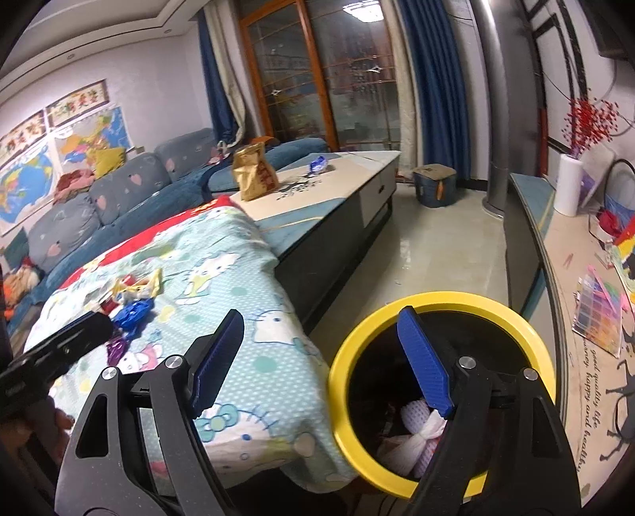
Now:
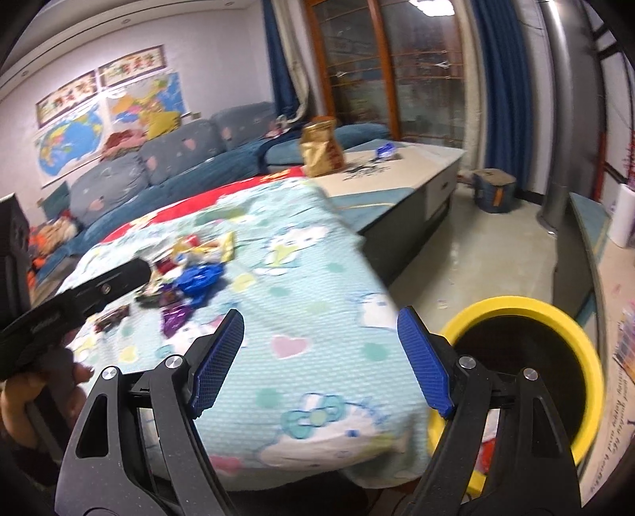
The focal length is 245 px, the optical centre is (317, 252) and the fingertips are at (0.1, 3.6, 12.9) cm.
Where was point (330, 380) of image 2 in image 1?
[225, 392]
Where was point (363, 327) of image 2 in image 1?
[256, 343]
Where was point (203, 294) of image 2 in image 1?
[135, 327]
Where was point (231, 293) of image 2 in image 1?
[156, 324]
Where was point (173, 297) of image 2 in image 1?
[116, 333]
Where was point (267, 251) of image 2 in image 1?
[187, 283]
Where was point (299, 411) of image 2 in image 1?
[204, 418]
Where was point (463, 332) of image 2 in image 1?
[374, 335]
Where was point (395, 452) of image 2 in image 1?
[302, 456]
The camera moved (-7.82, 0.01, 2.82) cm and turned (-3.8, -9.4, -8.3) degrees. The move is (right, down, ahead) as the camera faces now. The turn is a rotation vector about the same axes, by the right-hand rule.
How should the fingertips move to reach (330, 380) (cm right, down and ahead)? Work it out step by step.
Same point in image 1: (225, 392)
Lens distortion: too large to triangulate
Depth: about 17.8 cm
Right of the camera: about 1.0 cm
Down from the camera: about 10.3 cm
Offset = (right, down, depth) - fingertips = (1.0, 10.3, 17.8) - (0.1, 3.6, 12.9) = (0.9, 6.7, 4.9) cm
Would closing now pinch that exact spot? no
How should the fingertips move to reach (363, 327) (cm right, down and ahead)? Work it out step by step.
Same point in image 1: (256, 343)
Lens distortion: too large to triangulate
Depth: about 21.9 cm
Right of the camera: about 4.3 cm
Down from the camera: about 7.0 cm
Offset = (right, down, depth) - fingertips = (4.3, 7.0, 21.9) - (0.1, 3.6, 12.9) = (4.2, 3.4, 9.0) cm
Would closing now pinch that exact spot? no
